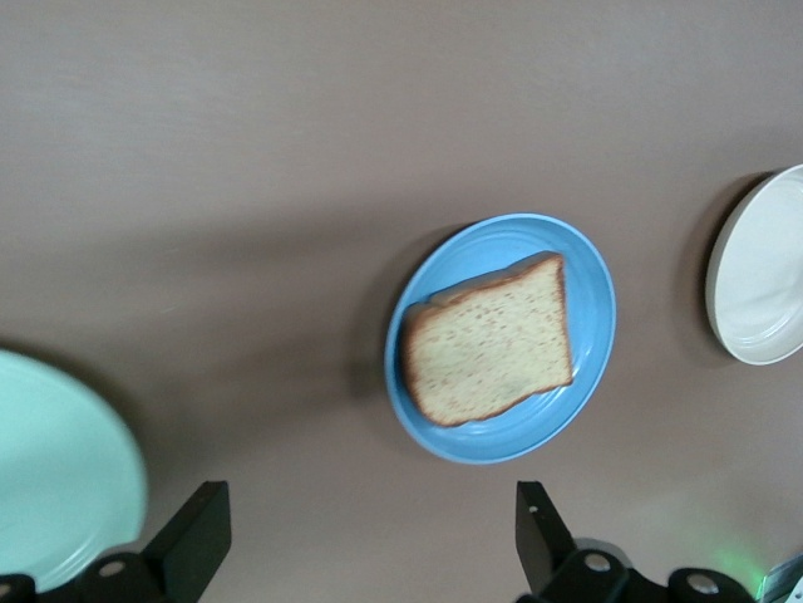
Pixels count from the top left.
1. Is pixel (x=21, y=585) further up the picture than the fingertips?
No
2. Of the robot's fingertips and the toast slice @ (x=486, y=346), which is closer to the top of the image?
The toast slice @ (x=486, y=346)
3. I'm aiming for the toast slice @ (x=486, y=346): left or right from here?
Right
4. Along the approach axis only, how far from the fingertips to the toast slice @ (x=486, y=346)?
~0.199 m
